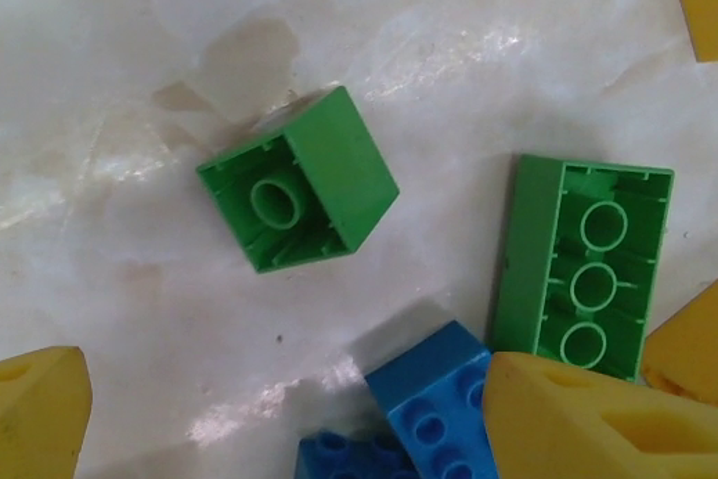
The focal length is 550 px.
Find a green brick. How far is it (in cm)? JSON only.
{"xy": [302, 194], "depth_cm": 12.4}
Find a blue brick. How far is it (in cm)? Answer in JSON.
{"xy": [339, 471], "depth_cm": 13.7}
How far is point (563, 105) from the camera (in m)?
0.154
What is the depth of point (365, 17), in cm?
14.4
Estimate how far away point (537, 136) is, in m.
0.154
